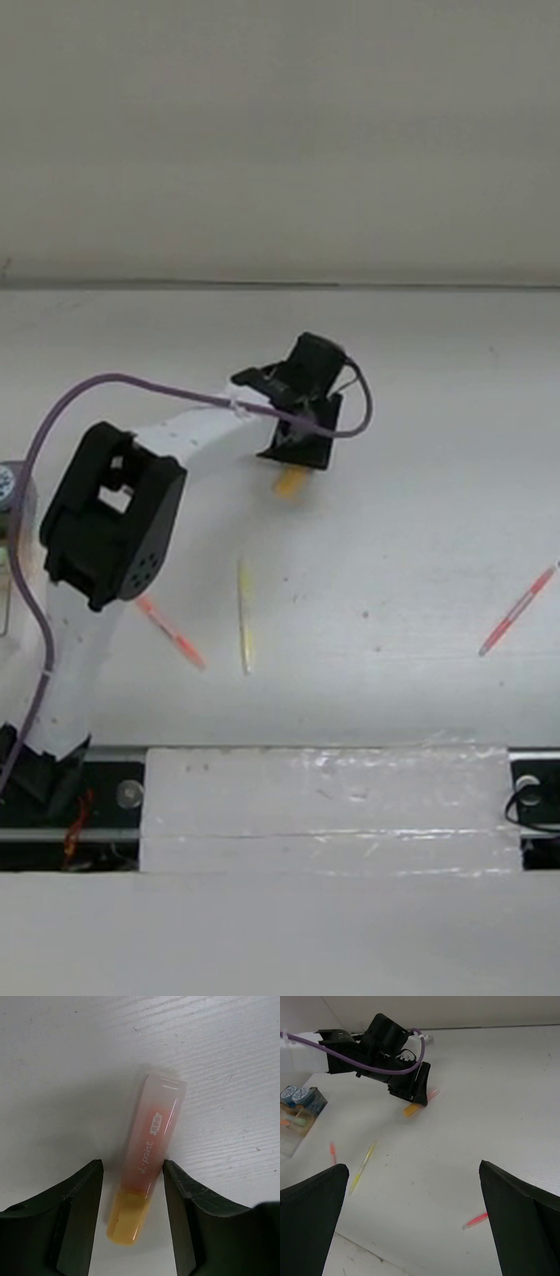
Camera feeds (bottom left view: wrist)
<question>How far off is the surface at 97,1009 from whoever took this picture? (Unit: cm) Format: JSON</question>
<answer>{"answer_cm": 11.9}</answer>
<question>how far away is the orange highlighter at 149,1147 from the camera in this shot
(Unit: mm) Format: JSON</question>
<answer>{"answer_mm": 141}</answer>
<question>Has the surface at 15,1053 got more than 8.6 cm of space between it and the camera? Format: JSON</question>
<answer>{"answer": true}</answer>
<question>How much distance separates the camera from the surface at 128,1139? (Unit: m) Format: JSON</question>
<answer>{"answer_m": 0.142}</answer>
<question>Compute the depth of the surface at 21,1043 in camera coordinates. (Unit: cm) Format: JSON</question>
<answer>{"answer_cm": 12.5}</answer>
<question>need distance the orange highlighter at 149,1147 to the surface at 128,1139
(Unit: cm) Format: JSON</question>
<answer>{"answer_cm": 1.4}</answer>
